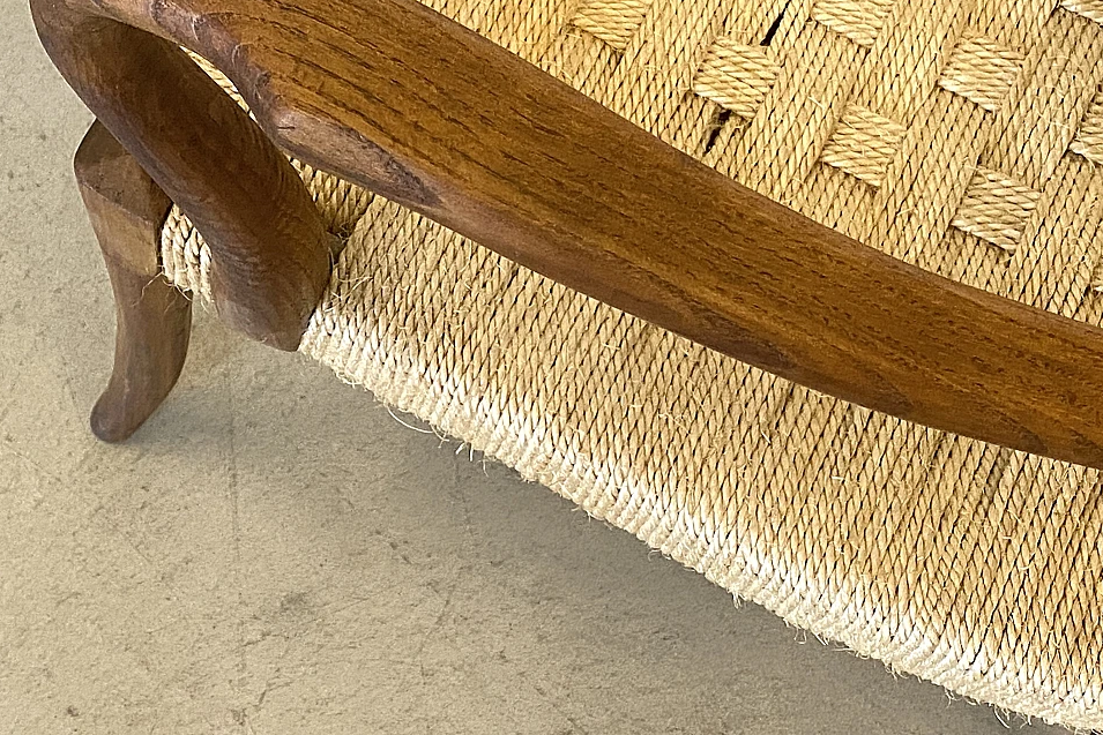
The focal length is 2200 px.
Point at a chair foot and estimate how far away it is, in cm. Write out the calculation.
Location: (133, 283)
Edges: (97, 121), (144, 419)
Size in the image = sqrt((144 - 97)**2 + (419 - 121)**2) = 302 px
Actual size ~ 15.0 cm
Distance from the camera = focal length * actual size / size in the image = 2200 * 15.0 / 302 = 109.3 cm
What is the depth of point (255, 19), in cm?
72.2
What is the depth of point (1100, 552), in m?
0.93
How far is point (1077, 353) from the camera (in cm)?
78.4
